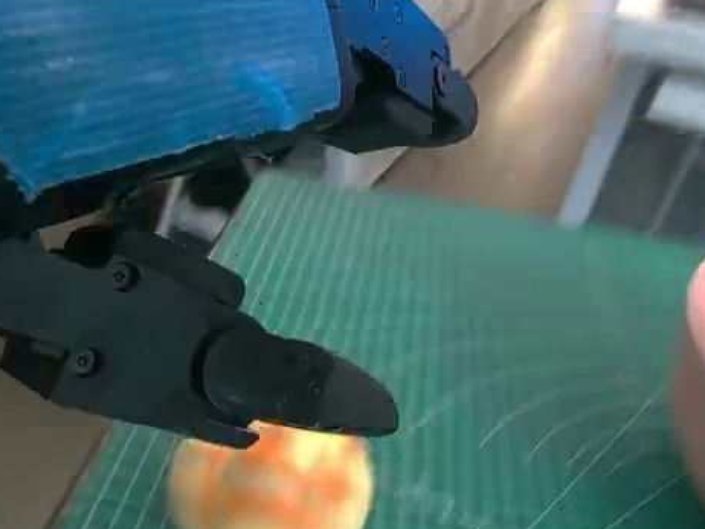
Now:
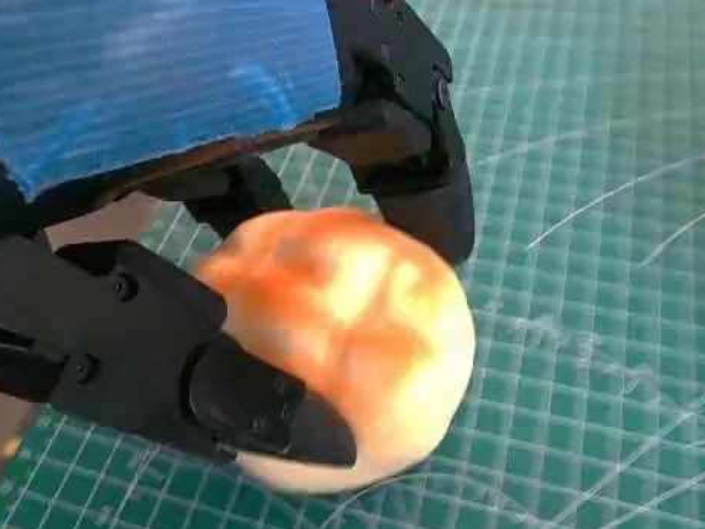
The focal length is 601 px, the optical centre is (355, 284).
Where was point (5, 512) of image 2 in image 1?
out of view
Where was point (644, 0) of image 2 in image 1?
[470, 257]
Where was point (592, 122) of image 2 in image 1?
[442, 345]
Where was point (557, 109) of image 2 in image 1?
[418, 334]
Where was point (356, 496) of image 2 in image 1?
out of view
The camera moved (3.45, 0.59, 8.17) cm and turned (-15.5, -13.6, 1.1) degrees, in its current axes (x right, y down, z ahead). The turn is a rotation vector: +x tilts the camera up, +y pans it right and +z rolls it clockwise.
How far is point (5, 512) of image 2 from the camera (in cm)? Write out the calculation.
Match in image 1: out of view, so can't triangulate
Estimated depth ≈ 15.8 cm
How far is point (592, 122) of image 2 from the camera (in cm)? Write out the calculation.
Match in image 1: (442, 345)
Lens distortion: small
Without the rotation = (442, 345) rotated by (15.5, 13.6, -1.1) degrees = (598, 176)
Shift in y = 176 - 122 = 54 px
Pixels from centre = 176 - 284 = -108 px
Depth = (focal length × move down - pixels from centre × move ahead) / shift = (601 × 0.59 - (-108) × 8.17) / 54 = (354.59 - (-882.36)) / 54 = 1236.95 / 54 = 22.9 cm
